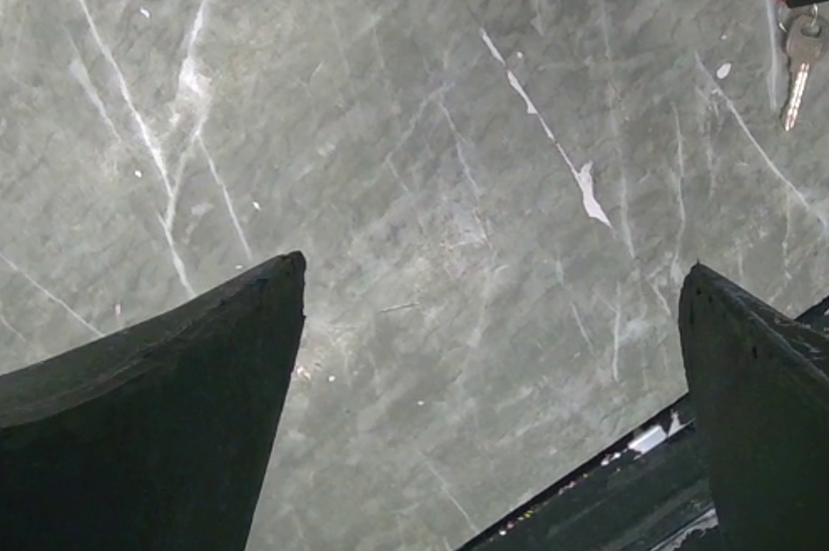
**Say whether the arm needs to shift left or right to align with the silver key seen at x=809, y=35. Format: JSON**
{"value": "right"}

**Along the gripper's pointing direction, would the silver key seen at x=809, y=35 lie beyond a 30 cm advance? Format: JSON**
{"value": false}

